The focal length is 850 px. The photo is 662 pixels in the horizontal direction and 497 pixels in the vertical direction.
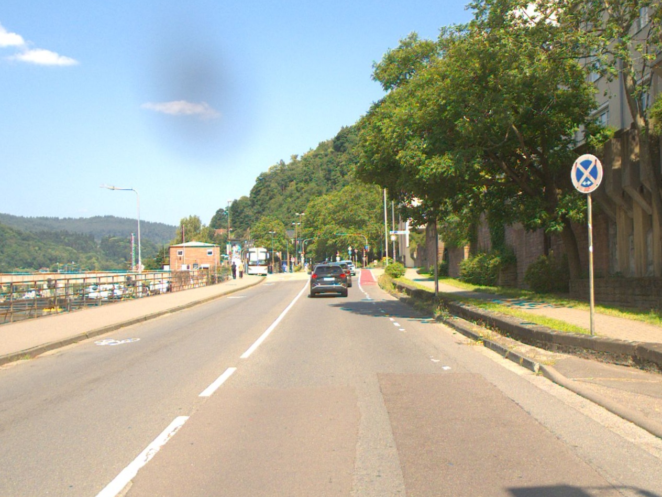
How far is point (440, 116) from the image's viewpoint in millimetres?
22126

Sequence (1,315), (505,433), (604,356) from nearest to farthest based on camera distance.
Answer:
(505,433), (604,356), (1,315)

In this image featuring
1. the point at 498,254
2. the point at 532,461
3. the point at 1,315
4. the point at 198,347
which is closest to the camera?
the point at 532,461

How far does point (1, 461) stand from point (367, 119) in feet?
72.9

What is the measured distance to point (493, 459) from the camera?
267 inches

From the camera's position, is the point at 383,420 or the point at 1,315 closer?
the point at 383,420

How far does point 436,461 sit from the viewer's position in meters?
6.64

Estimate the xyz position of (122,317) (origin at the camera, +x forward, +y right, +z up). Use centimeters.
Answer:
(2667, -653, -206)

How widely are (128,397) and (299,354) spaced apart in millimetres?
5218

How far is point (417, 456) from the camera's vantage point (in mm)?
6757

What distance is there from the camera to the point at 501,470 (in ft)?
21.0

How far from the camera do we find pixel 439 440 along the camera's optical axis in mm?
7436

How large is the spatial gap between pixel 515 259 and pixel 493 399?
2931 cm

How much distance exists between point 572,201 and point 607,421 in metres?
17.1

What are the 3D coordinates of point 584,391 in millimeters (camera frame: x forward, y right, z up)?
(10144, 3070, -1652)

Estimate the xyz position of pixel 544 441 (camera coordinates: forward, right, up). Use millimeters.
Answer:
(7437, 1901, -1634)

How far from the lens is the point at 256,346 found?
16.6 metres

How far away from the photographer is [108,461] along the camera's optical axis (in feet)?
21.7

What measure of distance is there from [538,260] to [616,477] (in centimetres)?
2355

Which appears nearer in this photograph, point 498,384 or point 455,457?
point 455,457

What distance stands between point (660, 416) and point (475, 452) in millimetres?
2557

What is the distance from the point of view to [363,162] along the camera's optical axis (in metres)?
27.7

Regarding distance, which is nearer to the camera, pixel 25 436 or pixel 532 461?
pixel 532 461
